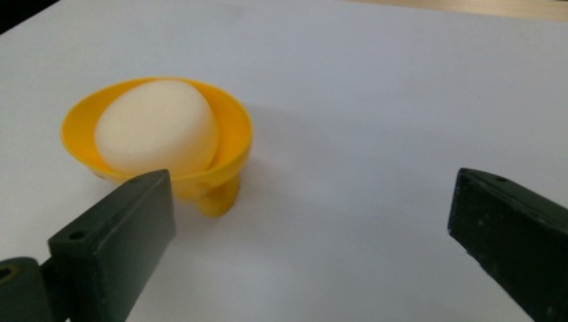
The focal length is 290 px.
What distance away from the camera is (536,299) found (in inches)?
2.62

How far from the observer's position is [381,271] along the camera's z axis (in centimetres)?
15.7

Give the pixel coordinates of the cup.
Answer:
[217,160]

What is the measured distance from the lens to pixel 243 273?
0.166m

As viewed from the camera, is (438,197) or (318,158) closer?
(438,197)

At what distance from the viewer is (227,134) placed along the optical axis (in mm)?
177

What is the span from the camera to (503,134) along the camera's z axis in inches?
7.68

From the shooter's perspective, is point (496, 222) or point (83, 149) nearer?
point (496, 222)

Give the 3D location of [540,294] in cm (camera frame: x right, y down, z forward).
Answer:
(5.8, 3.0, 6.5)

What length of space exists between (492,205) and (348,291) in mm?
98

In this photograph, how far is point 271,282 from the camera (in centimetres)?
16.1

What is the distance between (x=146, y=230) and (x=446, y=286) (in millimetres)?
147

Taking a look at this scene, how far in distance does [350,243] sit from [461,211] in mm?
87

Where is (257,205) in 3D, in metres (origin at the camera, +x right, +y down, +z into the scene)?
(-0.017, 0.029, 0.190)

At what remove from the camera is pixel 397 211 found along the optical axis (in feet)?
0.574

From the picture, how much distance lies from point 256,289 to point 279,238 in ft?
0.102

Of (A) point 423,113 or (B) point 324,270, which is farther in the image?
(A) point 423,113

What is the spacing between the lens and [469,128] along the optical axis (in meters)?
0.202
